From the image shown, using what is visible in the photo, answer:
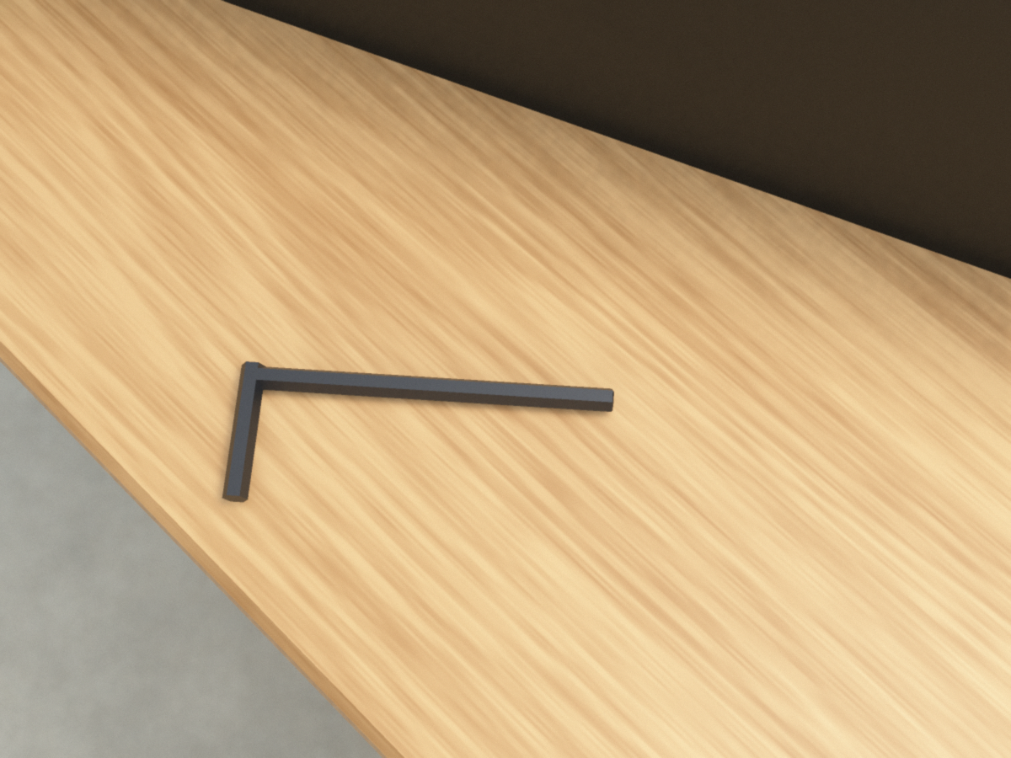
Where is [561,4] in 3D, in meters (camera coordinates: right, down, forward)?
(0.010, -0.066, 0.230)

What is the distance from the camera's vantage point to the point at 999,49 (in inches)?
7.83

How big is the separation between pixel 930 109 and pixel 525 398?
8.5cm

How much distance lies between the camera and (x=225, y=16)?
0.888 ft

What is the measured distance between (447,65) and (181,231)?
0.203 ft

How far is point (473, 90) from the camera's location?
0.265m

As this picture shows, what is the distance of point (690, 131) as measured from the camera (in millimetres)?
249

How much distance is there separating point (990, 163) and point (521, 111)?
9.1 centimetres

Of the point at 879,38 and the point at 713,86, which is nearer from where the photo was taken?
the point at 879,38

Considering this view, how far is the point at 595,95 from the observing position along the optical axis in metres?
0.251

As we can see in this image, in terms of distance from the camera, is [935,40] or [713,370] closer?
[935,40]

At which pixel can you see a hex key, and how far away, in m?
[380, 387], 0.236 m

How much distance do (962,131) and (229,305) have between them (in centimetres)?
13.4

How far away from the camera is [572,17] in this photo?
23.2cm

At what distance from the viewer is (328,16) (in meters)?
0.262

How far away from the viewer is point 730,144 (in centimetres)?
24.8

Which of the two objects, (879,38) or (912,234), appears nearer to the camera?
(879,38)

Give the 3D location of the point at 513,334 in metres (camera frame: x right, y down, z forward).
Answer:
(0.002, -0.008, 0.245)
